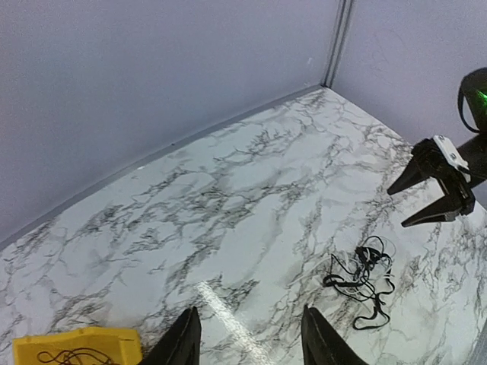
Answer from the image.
Q1. From the end effector's own viewpoint, up or down to point at the bare yellow bin at [90, 345]?
A1. down

Q2. Need the left-right offset of the bare yellow bin at [90, 345] wrt the fingertips.
A2. left by 20.6 centimetres

Q3. how far till the fingertips are even with the bare yellow bin at [90, 345]
A3. 7.5 centimetres

